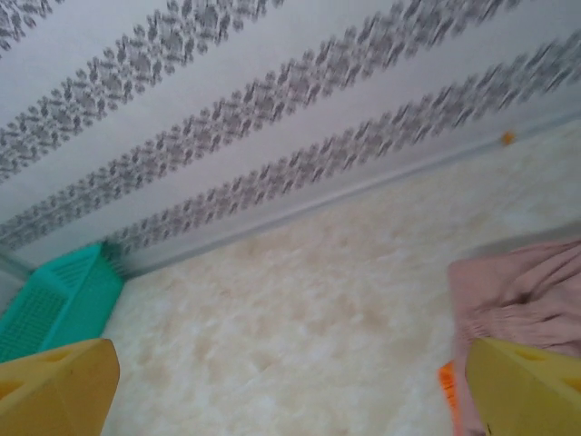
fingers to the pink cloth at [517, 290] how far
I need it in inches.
That's about 12.0 inches.

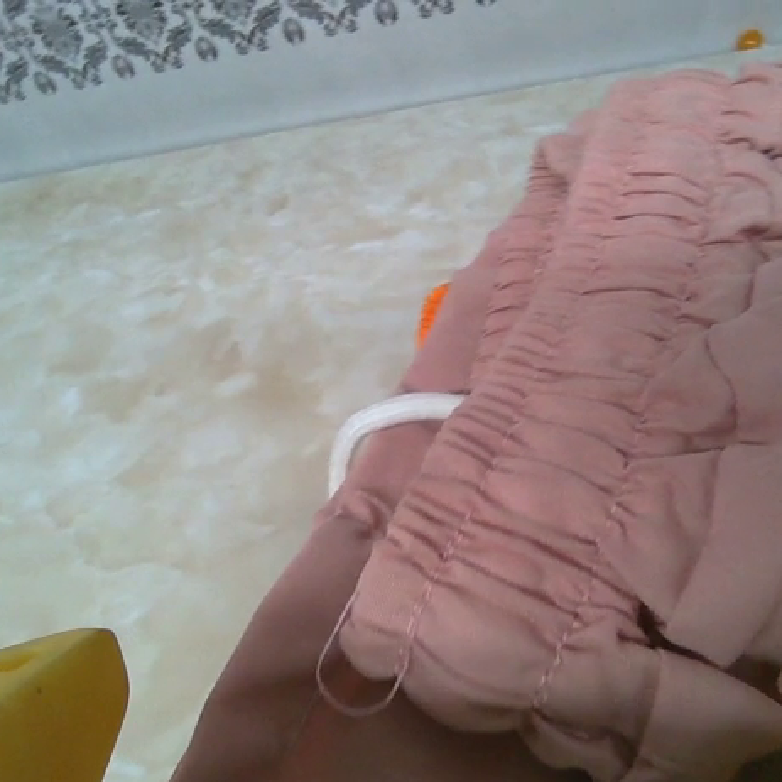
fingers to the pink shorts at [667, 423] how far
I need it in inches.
That's about 1.8 inches.

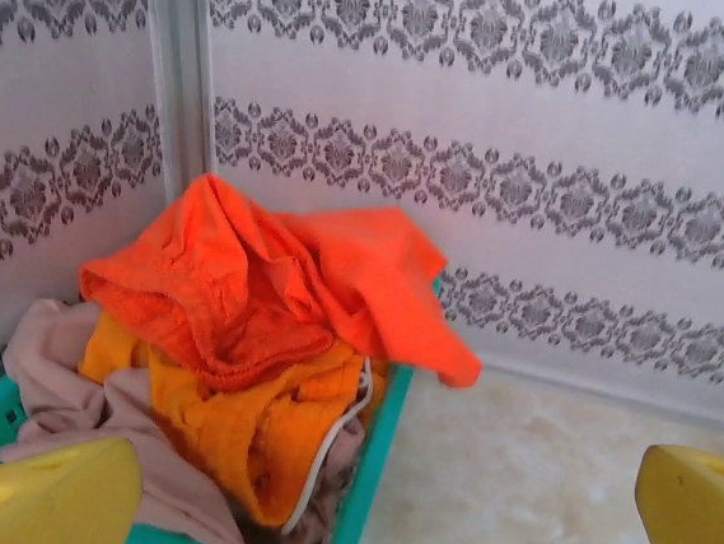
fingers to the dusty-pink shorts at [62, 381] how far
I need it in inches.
That's about 13.0 inches.

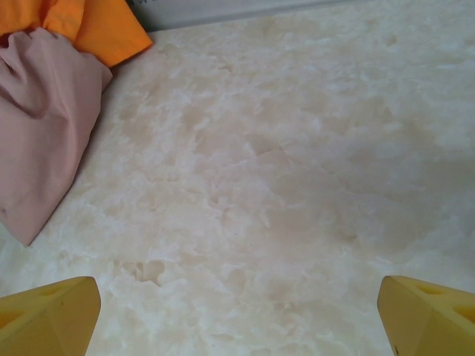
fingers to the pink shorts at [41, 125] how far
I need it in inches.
That's about 17.6 inches.

